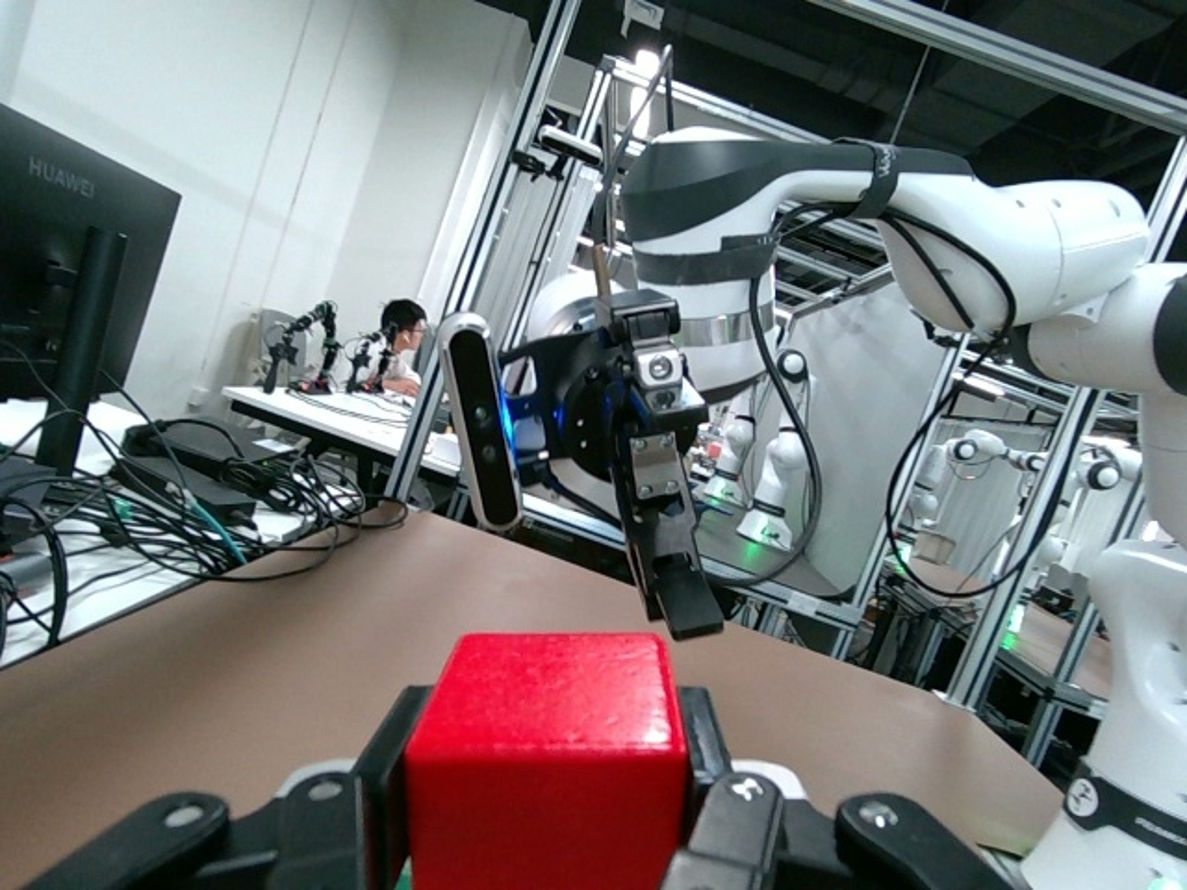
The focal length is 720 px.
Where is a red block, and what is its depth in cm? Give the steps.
Position in the image: (546, 761)
Edges: (407, 762), (687, 762)
Apparent size = 687 - 407 = 280 px
Actual size ≈ 4.9 cm
Depth = focal length · actual size / apparent size = 720 · 4.9 / 280 = 12.6 cm
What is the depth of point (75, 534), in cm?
79.8
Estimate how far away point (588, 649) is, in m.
0.161
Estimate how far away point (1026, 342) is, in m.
0.540
